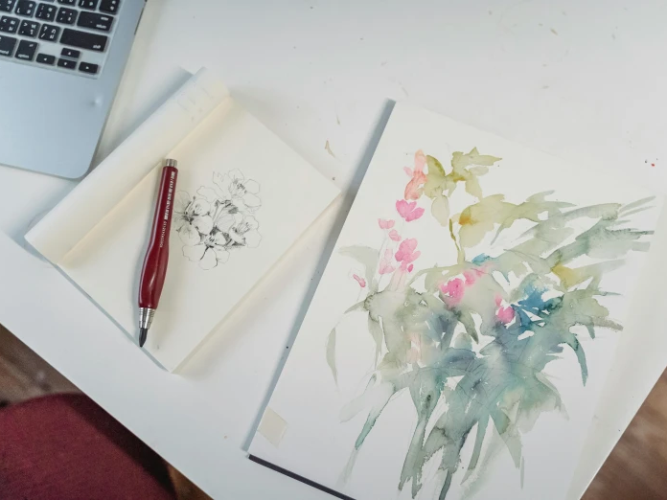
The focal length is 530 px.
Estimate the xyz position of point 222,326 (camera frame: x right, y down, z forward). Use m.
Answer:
(-0.10, 0.07, 0.49)

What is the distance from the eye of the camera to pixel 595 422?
0.47m

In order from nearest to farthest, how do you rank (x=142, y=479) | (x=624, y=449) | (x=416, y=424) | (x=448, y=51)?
1. (x=416, y=424)
2. (x=448, y=51)
3. (x=142, y=479)
4. (x=624, y=449)

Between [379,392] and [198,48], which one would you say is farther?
[198,48]

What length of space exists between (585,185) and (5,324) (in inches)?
21.9

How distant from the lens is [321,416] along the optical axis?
468 mm

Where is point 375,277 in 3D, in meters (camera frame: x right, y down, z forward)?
(0.04, 0.03, 0.49)

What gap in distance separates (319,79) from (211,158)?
14cm

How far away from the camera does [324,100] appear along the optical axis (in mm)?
545

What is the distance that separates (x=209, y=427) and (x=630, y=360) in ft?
1.27

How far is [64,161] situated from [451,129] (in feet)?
1.24

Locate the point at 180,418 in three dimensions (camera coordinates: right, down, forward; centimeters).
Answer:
(-14, 15, 48)

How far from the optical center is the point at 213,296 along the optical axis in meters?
0.48

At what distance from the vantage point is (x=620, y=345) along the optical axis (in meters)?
0.48

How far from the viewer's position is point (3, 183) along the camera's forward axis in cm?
53

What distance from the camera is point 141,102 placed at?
552 millimetres

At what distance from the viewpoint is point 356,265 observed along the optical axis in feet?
1.61

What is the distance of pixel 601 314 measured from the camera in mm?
474

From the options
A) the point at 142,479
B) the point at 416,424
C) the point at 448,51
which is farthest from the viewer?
the point at 142,479

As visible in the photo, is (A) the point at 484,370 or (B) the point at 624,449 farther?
(B) the point at 624,449

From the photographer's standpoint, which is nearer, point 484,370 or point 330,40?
point 484,370

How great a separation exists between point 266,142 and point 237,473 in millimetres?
305

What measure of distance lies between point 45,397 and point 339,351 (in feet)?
1.44
